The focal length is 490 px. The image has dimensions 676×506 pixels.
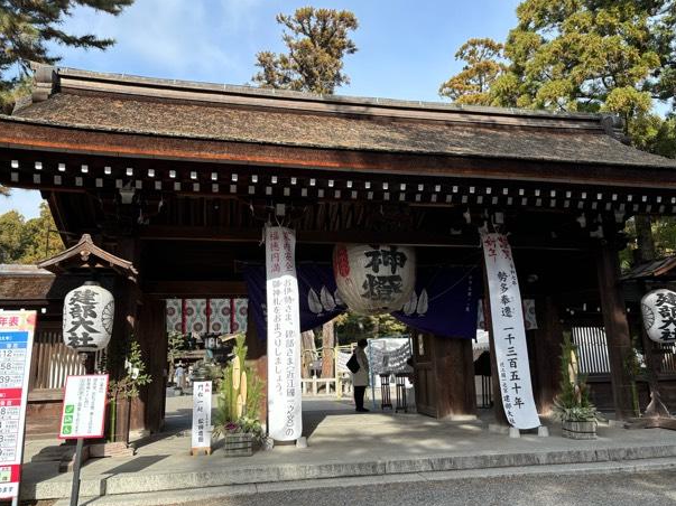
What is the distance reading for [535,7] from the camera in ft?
60.6

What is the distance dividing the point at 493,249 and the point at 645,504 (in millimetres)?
4210

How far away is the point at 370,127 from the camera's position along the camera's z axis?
9.73 metres

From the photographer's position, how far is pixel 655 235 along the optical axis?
1864 centimetres

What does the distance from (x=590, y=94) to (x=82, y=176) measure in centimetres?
1604

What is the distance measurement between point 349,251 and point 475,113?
4896mm

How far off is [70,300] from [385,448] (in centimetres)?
449

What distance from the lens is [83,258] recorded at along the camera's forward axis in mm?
6090

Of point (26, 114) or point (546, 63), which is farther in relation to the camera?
point (546, 63)

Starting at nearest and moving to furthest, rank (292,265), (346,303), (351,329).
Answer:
(292,265) → (346,303) → (351,329)

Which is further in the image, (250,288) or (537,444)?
(250,288)

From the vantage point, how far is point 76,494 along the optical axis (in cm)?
470

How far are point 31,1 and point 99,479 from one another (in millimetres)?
15984

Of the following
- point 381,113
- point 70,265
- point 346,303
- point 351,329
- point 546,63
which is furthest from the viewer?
point 351,329

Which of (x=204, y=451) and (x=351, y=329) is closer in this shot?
(x=204, y=451)

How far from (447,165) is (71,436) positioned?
572cm

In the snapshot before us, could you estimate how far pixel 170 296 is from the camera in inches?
386

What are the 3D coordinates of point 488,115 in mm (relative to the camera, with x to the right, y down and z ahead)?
(3345, -3060, 10991)

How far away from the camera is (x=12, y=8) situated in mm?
15637

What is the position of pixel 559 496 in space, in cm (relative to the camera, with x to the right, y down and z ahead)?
(220, 242, 493)

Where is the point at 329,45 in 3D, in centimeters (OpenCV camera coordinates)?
(-46, -1070, 2535)

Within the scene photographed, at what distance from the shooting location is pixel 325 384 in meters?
21.7

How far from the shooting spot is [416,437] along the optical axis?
770cm
